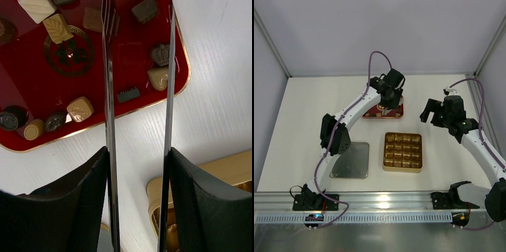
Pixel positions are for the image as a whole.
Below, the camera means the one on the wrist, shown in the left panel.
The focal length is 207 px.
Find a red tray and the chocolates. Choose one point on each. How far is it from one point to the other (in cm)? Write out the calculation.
Red tray: pixel (5, 83), depth ≈ 23.7 cm
Chocolates: pixel (79, 109), depth ≈ 23.8 cm
Offset across the image ≈ 9.1 cm
Depth offset = 23.8 − 23.7 = 0.1 cm
Distance = √(offset across the image² + depth offset²) = √(9.1² + 0.1²) = 9.1 cm
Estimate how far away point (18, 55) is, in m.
0.227
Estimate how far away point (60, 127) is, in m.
0.250
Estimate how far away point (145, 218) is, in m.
0.313
